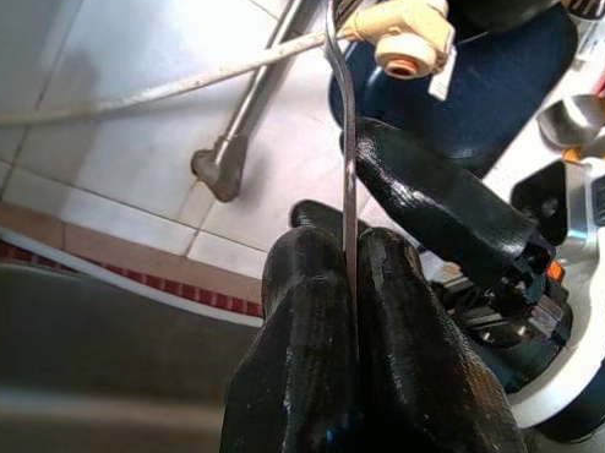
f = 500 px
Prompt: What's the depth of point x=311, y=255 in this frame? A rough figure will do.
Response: The estimated depth of point x=311, y=255 from the camera is 84 millimeters.

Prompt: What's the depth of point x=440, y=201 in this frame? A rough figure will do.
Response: Point x=440, y=201 is at a depth of 127 millimeters.

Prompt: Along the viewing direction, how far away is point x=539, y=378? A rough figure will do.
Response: Point x=539, y=378 is at a depth of 149 millimeters.

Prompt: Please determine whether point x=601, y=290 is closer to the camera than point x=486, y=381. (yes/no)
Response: no

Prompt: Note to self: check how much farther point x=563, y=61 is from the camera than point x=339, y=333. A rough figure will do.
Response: With point x=339, y=333 set to zero depth, point x=563, y=61 sits at 534 millimeters.

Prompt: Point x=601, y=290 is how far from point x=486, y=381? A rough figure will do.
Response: The direct distance between point x=486, y=381 and point x=601, y=290 works out to 118 millimeters.

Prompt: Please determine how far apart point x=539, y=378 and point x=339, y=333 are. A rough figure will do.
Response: The direct distance between point x=539, y=378 and point x=339, y=333 works out to 113 millimeters.

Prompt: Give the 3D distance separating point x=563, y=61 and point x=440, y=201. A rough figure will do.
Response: In the real scene, point x=563, y=61 and point x=440, y=201 are separated by 588 millimeters, point to point.

